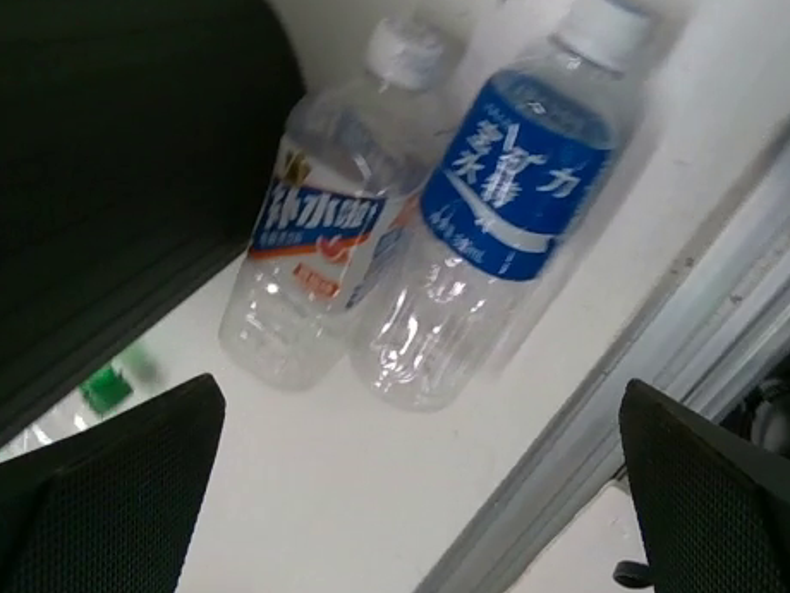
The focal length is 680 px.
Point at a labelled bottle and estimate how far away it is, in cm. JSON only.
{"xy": [540, 136], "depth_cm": 25.3}
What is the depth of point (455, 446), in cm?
42.3
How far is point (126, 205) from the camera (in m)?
0.241
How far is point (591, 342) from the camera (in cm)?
35.5
